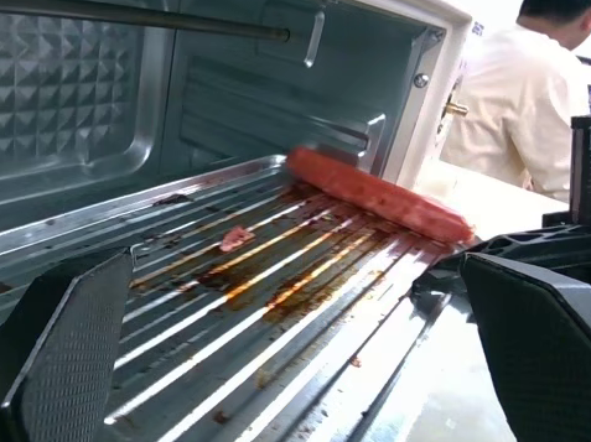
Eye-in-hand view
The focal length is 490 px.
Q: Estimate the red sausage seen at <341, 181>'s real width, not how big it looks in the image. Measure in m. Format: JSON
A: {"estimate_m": 0.022}
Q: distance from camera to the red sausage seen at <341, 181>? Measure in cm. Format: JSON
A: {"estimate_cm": 34.0}
